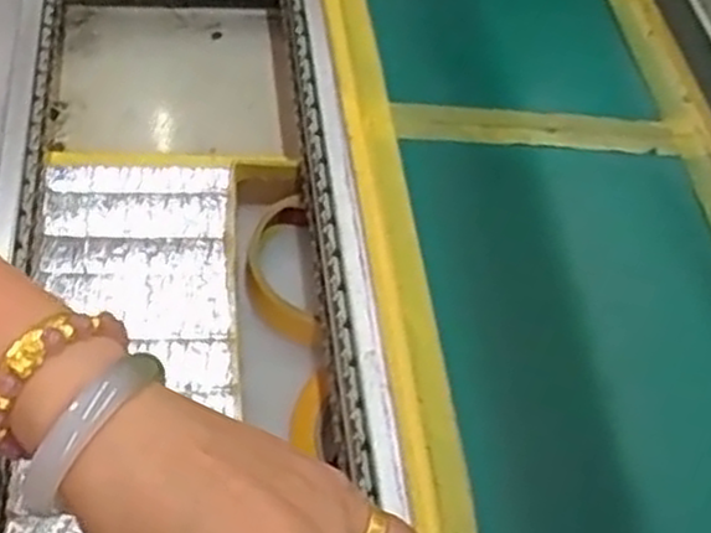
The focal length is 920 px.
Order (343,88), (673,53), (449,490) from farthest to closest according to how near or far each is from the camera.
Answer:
(673,53), (343,88), (449,490)

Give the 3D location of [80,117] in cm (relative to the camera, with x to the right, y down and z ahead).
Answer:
(-18.2, -9.9, 58.4)

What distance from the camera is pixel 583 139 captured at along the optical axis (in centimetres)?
48.8

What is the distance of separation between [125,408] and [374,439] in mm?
127

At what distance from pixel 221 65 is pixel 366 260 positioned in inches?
10.80

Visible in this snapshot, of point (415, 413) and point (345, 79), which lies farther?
point (345, 79)

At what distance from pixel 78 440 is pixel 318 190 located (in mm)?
205

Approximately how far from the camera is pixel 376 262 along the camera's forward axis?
0.419 meters

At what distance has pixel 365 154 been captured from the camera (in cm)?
44.5

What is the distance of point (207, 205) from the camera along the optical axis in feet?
1.819

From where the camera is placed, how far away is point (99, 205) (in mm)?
540

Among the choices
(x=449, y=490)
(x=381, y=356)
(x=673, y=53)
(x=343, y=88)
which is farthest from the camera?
(x=673, y=53)

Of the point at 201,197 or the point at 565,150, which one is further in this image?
the point at 201,197

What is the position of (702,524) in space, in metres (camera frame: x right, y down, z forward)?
(0.133, 0.100, 0.399)

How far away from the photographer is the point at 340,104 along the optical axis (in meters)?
0.474

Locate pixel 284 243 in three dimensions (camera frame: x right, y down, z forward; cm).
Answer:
(-4.2, -1.3, 53.5)

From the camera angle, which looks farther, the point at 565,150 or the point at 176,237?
the point at 176,237

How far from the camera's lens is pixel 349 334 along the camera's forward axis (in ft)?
1.356

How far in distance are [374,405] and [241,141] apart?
9.99 inches

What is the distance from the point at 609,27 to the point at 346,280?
24.4 cm

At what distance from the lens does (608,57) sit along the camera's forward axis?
54.4 centimetres

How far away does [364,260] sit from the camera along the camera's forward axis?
1.380 feet

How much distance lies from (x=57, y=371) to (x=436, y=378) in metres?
0.158
